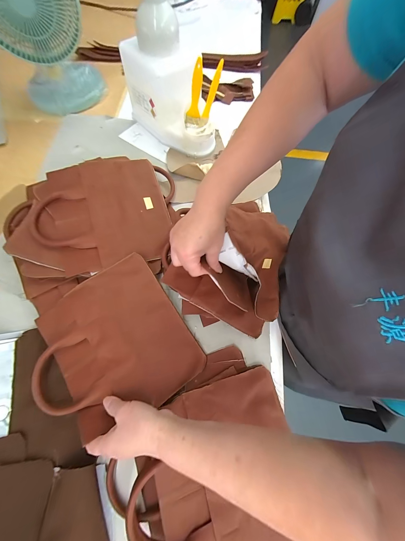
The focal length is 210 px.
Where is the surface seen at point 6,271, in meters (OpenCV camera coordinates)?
(-0.397, 0.002, 0.434)

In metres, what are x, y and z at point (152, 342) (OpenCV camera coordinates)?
(-0.088, 0.125, 0.374)

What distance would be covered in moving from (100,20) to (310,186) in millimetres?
1107

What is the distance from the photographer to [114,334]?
368 millimetres

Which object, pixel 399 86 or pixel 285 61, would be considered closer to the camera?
pixel 399 86

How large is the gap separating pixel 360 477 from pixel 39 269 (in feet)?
1.693

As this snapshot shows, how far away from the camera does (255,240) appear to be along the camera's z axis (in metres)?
0.467

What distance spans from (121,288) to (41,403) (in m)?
0.211

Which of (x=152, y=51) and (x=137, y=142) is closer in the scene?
(x=152, y=51)

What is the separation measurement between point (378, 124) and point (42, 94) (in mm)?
799

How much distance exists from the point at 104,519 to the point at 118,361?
0.730ft

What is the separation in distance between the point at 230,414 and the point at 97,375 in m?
0.224

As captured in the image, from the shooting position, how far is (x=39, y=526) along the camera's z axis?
29.0 cm

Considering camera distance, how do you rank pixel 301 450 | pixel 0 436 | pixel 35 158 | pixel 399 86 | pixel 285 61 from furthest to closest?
pixel 35 158, pixel 0 436, pixel 285 61, pixel 301 450, pixel 399 86

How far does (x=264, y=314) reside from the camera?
38.6cm

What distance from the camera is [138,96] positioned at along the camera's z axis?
0.536m

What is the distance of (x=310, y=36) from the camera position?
241 millimetres

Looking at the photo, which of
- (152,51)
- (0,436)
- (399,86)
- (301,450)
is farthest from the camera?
(152,51)

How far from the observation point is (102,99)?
2.050 ft

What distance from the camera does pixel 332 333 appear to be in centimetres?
19.4

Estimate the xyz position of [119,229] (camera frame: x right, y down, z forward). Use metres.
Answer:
(-0.165, -0.081, 0.423)

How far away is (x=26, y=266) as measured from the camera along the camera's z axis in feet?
1.286
